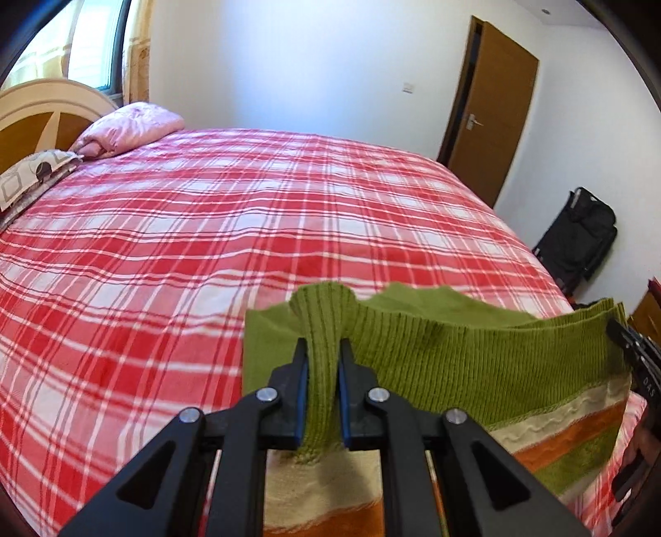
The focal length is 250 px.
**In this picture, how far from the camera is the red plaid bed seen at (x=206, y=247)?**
It's about 0.308 m away.

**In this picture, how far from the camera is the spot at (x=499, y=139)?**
It's about 1.598 m away.

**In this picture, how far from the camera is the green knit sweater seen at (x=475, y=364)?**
It's about 0.142 m away.

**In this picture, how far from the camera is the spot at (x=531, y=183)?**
It's about 1.651 m away.

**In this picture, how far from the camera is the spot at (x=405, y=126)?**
It's about 1.687 m away.

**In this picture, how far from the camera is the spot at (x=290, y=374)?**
It's about 0.087 m away.

